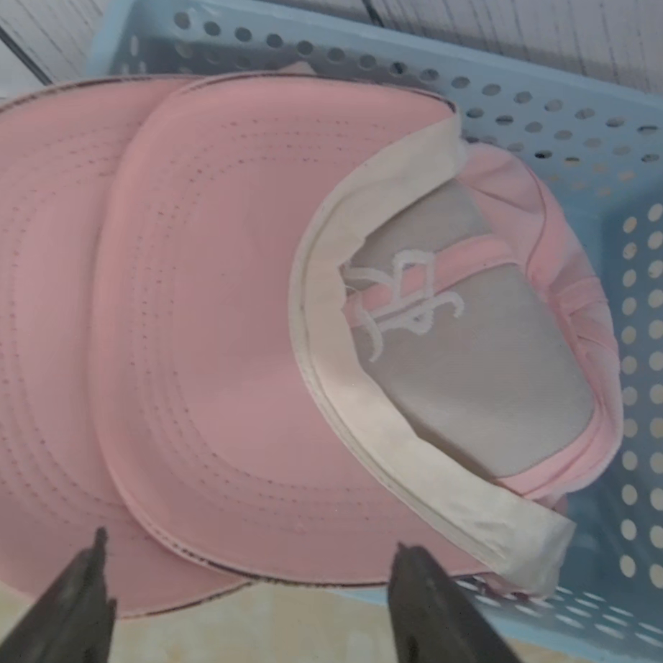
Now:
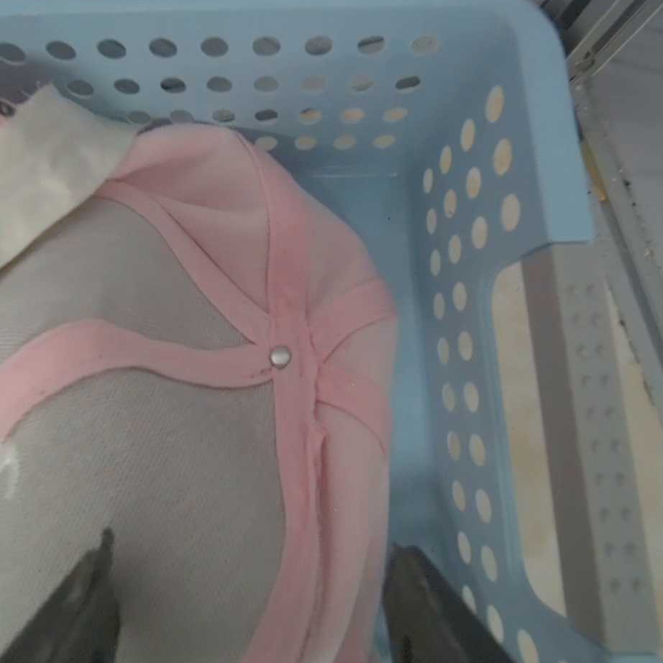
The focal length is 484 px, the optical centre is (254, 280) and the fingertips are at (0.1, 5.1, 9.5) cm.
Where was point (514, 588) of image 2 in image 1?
out of view
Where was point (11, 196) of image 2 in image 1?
[429, 159]
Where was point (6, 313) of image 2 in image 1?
[435, 221]
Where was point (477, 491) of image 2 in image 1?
[653, 419]
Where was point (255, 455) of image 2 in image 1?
[565, 340]
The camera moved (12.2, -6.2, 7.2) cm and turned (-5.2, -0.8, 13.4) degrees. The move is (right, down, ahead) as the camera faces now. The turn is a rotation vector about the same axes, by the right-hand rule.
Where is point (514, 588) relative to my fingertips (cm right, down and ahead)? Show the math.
In image 1: out of view, so can't triangulate
Depth by eye ≈ 13.3 cm
Right of the camera ≈ 7.2 cm
Down from the camera ≈ 7.9 cm
Offset = (right, down, depth) − fingertips = (7.2, 7.9, 13.3) − (0.1, 5.1, 9.5) = (7.1, 2.8, 3.8) cm
Between the fingers? no
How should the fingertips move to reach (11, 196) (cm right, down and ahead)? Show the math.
In image 1: (429, 159)
Lens distortion: small
Corrected for the turn = (429, 159) rotated by (5.2, 0.8, -13.4) degrees = (403, 71)
Shift in x = 403 − 11 = 392 px
Pixels from centre = 403 − 254 = 149 px
Depth = (focal length × move right − pixels from centre × move ahead) / shift = (484 × 12.2 − 149 × 7.2) / 392 = (5904.8 − 1072.8) / 392 = 4832 / 392 = 12.3 cm
Right of the camera = (x − centre x) × depth / focal length = (11 − 254) × 12.3 / 484 = -6.2 cm
Down from the camera = (y − centre y) × depth / focal length = (196 − 280) × 12.3 / 484 = -2.1 cm
Offset = (right, down, depth) − fingertips = (-6.2, -2.1, 12.3) − (0.1, 5.1, 9.5) = (-6.3, -7.2, 2.8) cm
Between the fingers? no
